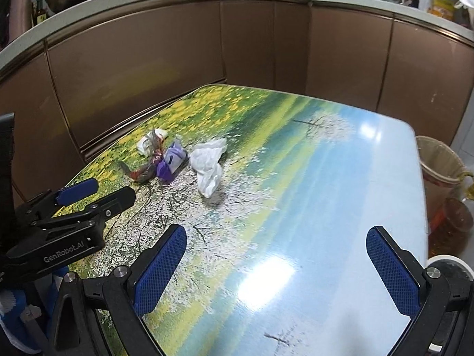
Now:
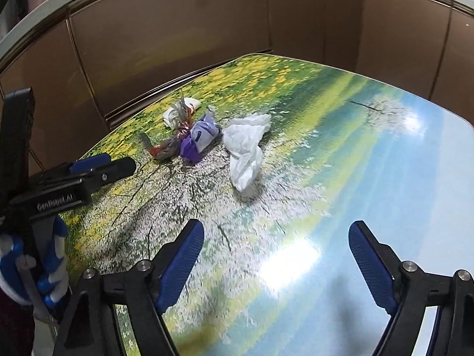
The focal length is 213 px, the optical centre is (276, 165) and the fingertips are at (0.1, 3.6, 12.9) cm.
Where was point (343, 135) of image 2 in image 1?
[286, 149]
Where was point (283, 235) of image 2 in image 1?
[243, 227]
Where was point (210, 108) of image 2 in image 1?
[177, 137]
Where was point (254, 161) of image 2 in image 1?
[216, 175]
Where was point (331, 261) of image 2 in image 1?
[282, 242]
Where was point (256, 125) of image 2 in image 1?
[215, 148]
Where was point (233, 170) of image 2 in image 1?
[200, 184]
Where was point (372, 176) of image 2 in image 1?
[310, 179]
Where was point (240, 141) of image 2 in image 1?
[204, 161]
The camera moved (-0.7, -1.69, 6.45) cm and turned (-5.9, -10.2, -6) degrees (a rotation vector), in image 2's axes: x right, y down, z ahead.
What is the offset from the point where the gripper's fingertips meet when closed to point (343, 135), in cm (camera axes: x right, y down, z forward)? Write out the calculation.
Same point in image 1: (286, 149)
Lens distortion: too large to triangulate
Estimated depth ≈ 26.7 cm
Right of the camera ≈ 8.9 cm
Down from the camera ≈ -3.9 cm
From the fingertips = (right, down, depth) − fingertips = (8.9, -3.9, 26.7) − (0.1, 3.6, 12.9) = (8.8, -7.5, 13.8) cm
Is that point where the fingertips would close? no
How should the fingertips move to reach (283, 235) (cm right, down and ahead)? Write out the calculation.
Same point in image 1: (243, 227)
Lens distortion: small
With the camera's turn undone = (243, 227) rotated by (5.9, 10.2, 6) degrees = (277, 201)
Shift in y = 201 − 235 = -34 px
Pixels from centre = 201 − 165 = 36 px
Depth = (focal length × move down − pixels from centre × move ahead) ÷ shift = (213 × (-1.69) − 36 × 6.45) ÷ (-34) = (-359.97 − 232.2) ÷ (-34) = -592.17 ÷ (-34) = 17.4 cm
Right of the camera ≈ 0.6 cm
Down from the camera ≈ 6.0 cm
From the fingertips = (right, down, depth) − fingertips = (0.6, 6.0, 17.4) − (0.1, 3.6, 12.9) = (0.5, 2.4, 4.5) cm
Is that point where the fingertips would close? no
